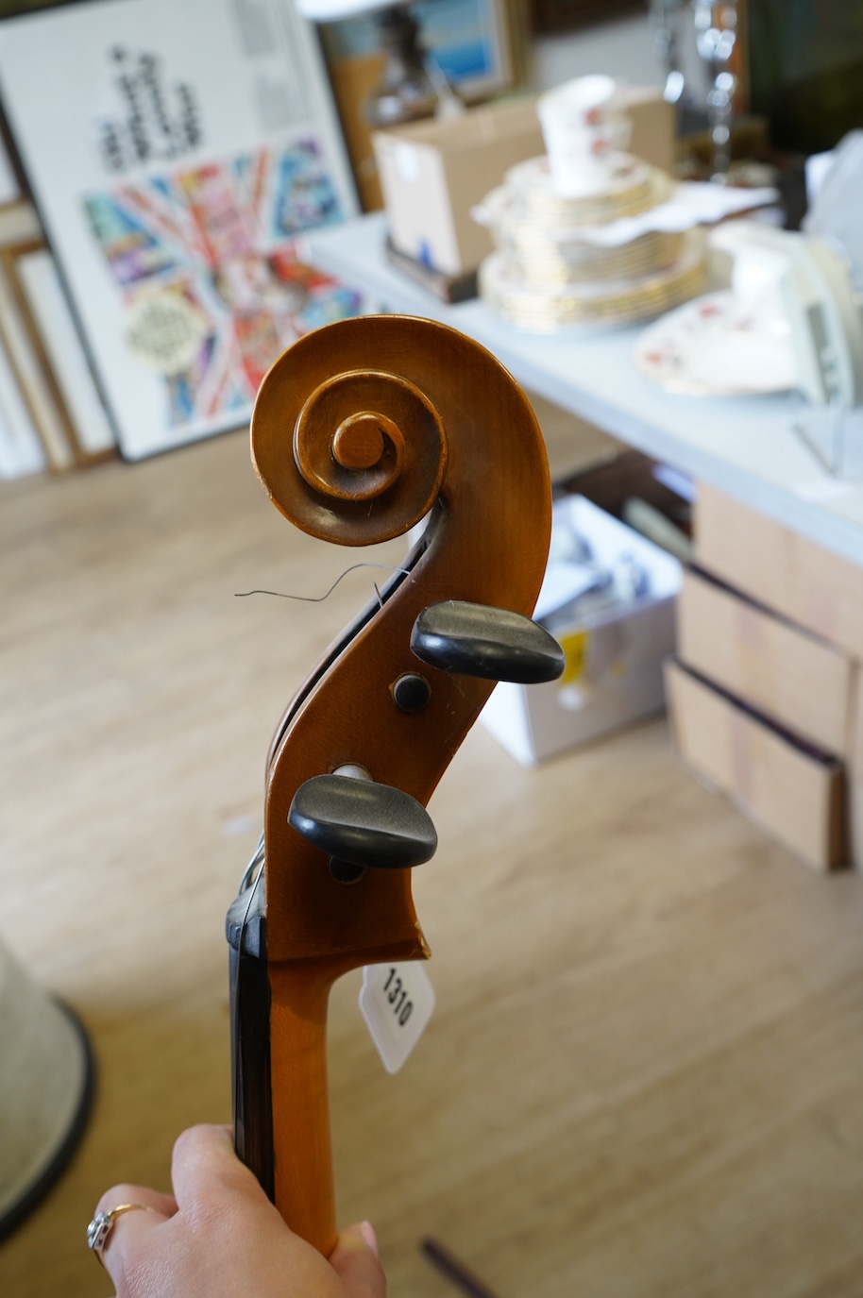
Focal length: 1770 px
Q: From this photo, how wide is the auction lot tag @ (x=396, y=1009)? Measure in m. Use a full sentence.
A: The breadth of the auction lot tag @ (x=396, y=1009) is about 0.026m.
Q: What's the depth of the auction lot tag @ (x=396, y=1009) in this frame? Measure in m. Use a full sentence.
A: The camera is separated from the auction lot tag @ (x=396, y=1009) by 0.628m.
